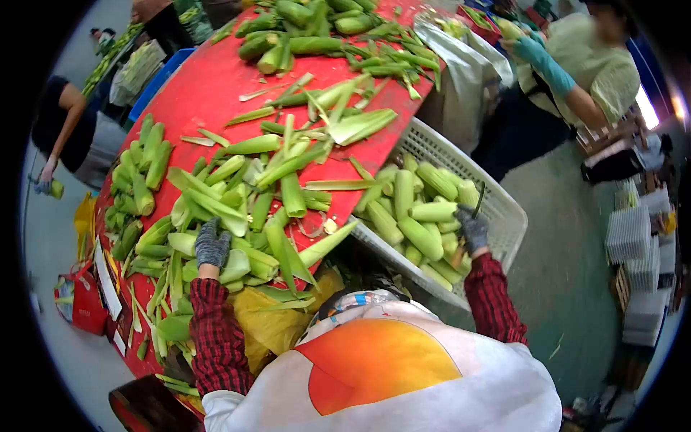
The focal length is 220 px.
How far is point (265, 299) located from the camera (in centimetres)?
46.3

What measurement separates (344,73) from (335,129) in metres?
0.260

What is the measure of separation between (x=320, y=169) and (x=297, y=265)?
0.253 metres

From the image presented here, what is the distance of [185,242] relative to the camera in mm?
501

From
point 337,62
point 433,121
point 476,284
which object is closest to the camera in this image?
point 476,284

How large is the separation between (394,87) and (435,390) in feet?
2.443

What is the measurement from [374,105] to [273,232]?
0.465 meters

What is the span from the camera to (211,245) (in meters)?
0.374

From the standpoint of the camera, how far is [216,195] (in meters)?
0.485

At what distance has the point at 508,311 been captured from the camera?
321 millimetres

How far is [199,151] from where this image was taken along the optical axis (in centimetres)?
57.5

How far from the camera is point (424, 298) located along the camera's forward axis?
1319 mm

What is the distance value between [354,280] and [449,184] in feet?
2.541

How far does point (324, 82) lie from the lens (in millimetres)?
637

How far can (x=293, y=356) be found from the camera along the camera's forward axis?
22.2cm

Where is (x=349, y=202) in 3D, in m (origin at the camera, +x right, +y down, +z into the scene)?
(-0.022, -0.034, 0.552)

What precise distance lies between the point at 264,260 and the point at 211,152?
0.431 meters

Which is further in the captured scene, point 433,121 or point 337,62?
point 433,121

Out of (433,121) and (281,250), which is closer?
(281,250)

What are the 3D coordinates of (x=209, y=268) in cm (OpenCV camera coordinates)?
(-29.6, 10.5, 35.8)

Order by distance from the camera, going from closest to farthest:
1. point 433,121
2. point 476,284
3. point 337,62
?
point 476,284
point 337,62
point 433,121

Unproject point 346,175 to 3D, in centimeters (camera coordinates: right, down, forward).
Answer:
(-2.9, -10.2, 55.9)
